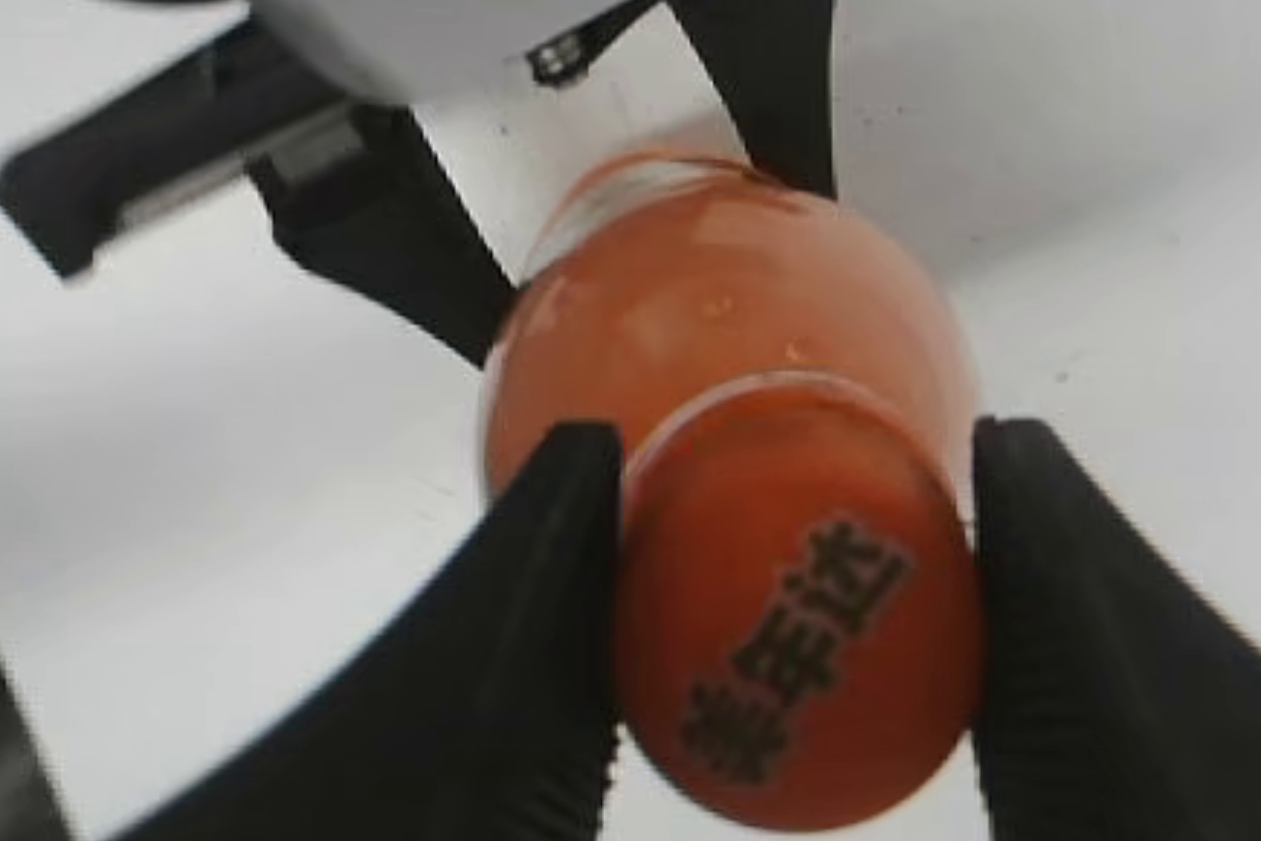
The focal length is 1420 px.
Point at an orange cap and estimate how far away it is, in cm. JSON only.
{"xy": [798, 610], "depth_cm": 10.6}
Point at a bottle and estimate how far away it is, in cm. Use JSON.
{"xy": [845, 520], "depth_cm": 10.7}
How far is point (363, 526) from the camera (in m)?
0.336
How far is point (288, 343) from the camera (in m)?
0.330
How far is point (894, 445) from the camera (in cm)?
11.4
